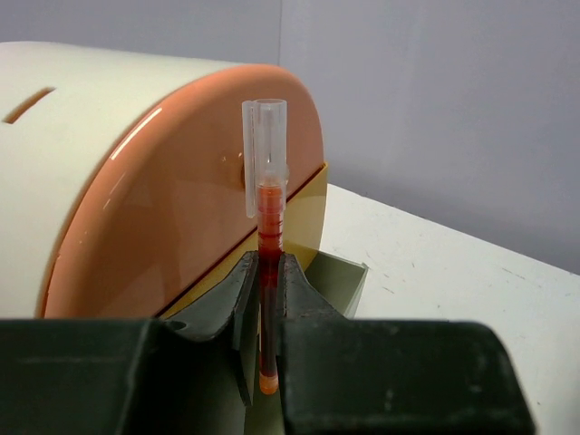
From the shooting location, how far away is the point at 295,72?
647 mm

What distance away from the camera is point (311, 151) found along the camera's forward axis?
0.782 feet

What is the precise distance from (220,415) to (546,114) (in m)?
0.540

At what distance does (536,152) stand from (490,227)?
12.5 centimetres

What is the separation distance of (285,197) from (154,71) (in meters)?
0.078

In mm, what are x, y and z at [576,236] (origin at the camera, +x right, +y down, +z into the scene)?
(396, 20, 474)

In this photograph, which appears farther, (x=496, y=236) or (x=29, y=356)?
(x=496, y=236)

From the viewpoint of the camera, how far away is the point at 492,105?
1.567ft

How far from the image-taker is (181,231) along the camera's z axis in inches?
5.53

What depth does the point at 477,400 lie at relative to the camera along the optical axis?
0.097 ft

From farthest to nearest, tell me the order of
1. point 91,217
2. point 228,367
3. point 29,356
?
point 91,217, point 228,367, point 29,356

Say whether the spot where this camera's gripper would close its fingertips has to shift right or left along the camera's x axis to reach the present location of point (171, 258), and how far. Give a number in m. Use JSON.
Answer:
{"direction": "left", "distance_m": 0.038}

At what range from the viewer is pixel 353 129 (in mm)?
620

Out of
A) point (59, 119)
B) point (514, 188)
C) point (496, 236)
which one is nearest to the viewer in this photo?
point (59, 119)

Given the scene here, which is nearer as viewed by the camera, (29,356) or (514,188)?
(29,356)

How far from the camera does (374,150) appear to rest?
612 millimetres

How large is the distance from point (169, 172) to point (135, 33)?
806 mm

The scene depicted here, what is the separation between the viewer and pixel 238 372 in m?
0.075

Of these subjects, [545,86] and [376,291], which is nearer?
[376,291]

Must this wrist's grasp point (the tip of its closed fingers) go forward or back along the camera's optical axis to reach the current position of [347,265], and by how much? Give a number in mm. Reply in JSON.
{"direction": "forward", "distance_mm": 147}

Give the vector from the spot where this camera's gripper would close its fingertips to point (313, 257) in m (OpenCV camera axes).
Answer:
(0.030, 0.014, 0.147)

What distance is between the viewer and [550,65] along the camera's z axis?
425 millimetres

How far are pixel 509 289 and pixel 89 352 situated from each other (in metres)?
0.484

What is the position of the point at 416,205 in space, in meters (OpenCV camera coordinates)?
(0.226, -0.027, 0.601)

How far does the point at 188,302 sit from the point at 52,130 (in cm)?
8.4

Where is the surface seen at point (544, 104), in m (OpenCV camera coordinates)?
(0.329, -0.147, 0.443)

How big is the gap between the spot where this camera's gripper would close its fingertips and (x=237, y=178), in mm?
43
